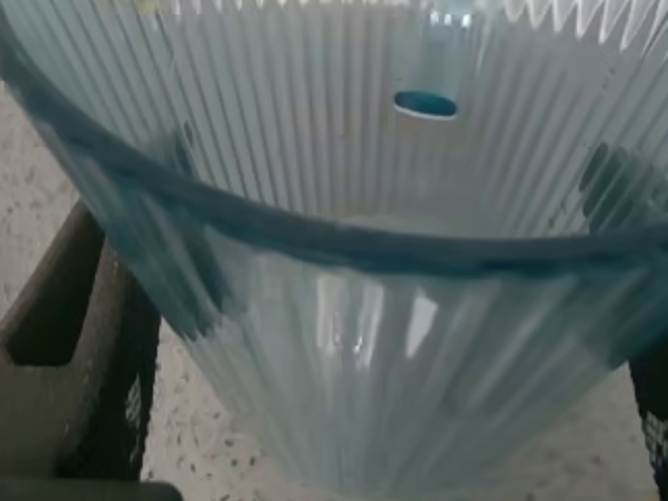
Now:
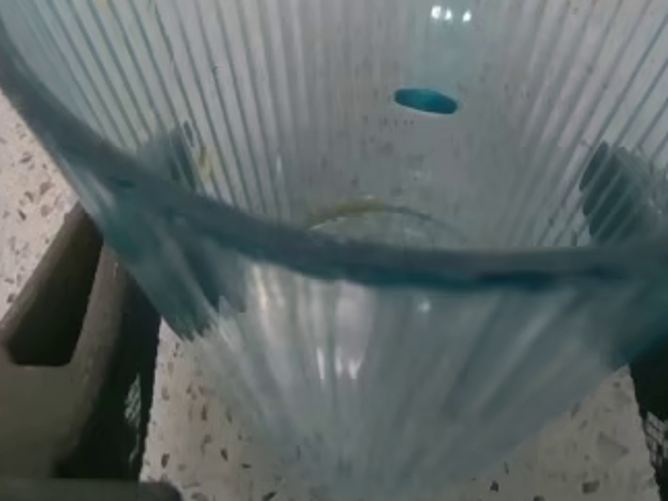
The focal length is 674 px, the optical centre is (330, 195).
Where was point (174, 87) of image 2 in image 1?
moved
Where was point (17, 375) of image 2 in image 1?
on the gripper
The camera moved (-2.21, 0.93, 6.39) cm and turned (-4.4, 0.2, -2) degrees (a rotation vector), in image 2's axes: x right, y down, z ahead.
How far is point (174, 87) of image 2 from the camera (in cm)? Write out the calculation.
Match in image 1: it moved, so can't triangulate
Estimated depth ≈ 11.5 cm
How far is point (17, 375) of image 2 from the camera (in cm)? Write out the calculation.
Match in image 1: it moves with the camera, so can't triangulate
Estimated depth ≈ 7.6 cm
